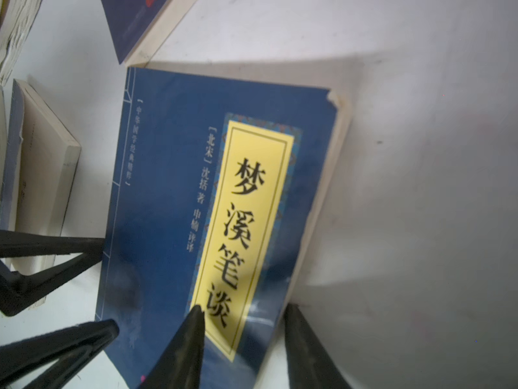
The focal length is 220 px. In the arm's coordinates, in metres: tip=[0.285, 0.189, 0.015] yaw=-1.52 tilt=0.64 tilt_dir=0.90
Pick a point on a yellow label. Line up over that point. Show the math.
Yellow label: pixel (257, 150)
Going straight down, the gripper lands at: (240, 317)
Gap right in the picture ~ 0.007 m
Gap up in the picture ~ 0.067 m
Picture right, in the arm's axes = (cos(yaw), sin(yaw)) = (cos(-1.52), sin(-1.52)) = (0.051, -0.999)
Picture up, in the arm's axes = (-sin(yaw), cos(yaw)) = (0.999, 0.051)
Move = gap right * picture right + gap up * picture up = 0.007 * (0.051, -0.999) + 0.067 * (0.999, 0.051) = (0.067, -0.004) m
Target = tip + move = (0.285, 0.189) + (0.067, -0.004) = (0.352, 0.185) m
Distance to move = sqrt(0.067**2 + (-0.004)**2) = 0.067 m
Lined up already (within 0.02 m)? 0.067 >= 0.02, so no
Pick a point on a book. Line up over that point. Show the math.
Book: pixel (229, 149)
Going straight down, the gripper lands at: (240, 317)
Gap right in the picture ~ -0.006 m
Gap up in the picture ~ 0.068 m
Picture right, in the arm's axes = (cos(yaw), sin(yaw)) = (cos(-1.52), sin(-1.52)) = (0.051, -0.999)
Picture up, in the arm's axes = (-sin(yaw), cos(yaw)) = (0.999, 0.051)
Move = gap right * picture right + gap up * picture up = -0.006 * (0.051, -0.999) + 0.068 * (0.999, 0.051) = (0.068, 0.009) m
Target = tip + move = (0.285, 0.189) + (0.068, 0.009) = (0.353, 0.198) m
Distance to move = sqrt(0.068**2 + 0.009**2) = 0.069 m
Lined up already (within 0.02 m)? 0.069 >= 0.02, so no
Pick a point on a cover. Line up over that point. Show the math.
Cover: pixel (129, 15)
Going straight down, the gripper lands at: (240, 317)
Gap right in the picture ~ -0.075 m
Gap up in the picture ~ 0.144 m
Picture right, in the arm's axes = (cos(yaw), sin(yaw)) = (cos(-1.52), sin(-1.52)) = (0.051, -0.999)
Picture up, in the arm's axes = (-sin(yaw), cos(yaw)) = (0.999, 0.051)
Move = gap right * picture right + gap up * picture up = -0.075 * (0.051, -0.999) + 0.144 * (0.999, 0.051) = (0.140, 0.082) m
Target = tip + move = (0.285, 0.189) + (0.140, 0.082) = (0.425, 0.271) m
Distance to move = sqrt(0.140**2 + 0.082**2) = 0.162 m
Lined up already (within 0.02 m)? 0.162 >= 0.02, so no
